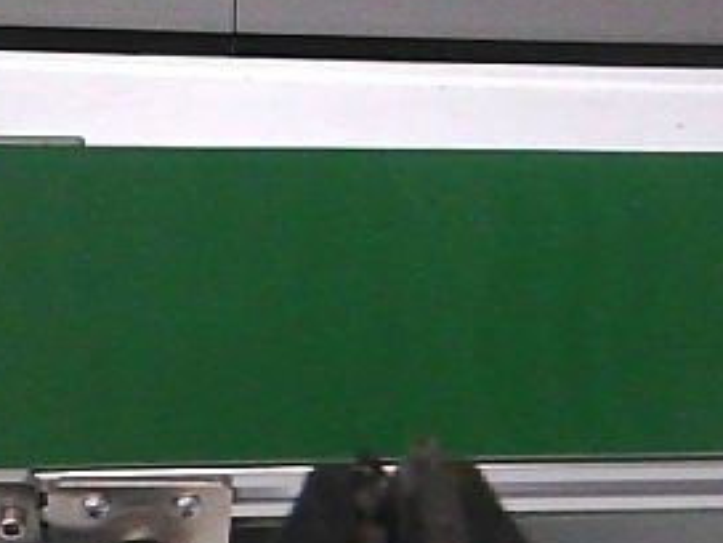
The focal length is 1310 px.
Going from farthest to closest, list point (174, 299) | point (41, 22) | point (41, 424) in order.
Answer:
point (41, 22), point (174, 299), point (41, 424)

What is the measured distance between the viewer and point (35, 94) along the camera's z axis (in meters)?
0.613

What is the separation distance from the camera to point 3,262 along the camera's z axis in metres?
0.419

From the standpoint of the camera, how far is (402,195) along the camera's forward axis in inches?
18.08

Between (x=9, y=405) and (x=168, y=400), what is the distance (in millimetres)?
44

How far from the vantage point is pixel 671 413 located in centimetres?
38.7

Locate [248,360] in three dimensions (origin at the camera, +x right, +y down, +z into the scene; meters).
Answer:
(-0.034, 0.027, 0.392)

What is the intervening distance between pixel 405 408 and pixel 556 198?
120 mm

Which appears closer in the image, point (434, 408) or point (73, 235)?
point (434, 408)

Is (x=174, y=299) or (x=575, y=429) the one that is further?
(x=174, y=299)

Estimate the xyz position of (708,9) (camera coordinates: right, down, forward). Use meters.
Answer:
(0.177, -0.134, 0.665)

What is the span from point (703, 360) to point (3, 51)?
0.389 meters

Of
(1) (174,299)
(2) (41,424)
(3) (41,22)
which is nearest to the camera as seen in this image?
(2) (41,424)

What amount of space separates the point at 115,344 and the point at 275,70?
11.12 inches

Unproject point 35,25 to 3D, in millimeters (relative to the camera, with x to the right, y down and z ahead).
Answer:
(-159, -120, 642)

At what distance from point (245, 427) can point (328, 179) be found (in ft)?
0.400

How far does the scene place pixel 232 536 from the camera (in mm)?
407

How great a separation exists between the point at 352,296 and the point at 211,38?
27.9 centimetres

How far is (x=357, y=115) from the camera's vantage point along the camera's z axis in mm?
622

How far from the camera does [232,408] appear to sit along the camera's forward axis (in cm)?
37.6

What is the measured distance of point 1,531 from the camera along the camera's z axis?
355mm

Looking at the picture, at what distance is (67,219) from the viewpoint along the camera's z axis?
0.437 m

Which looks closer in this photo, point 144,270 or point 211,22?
point 144,270
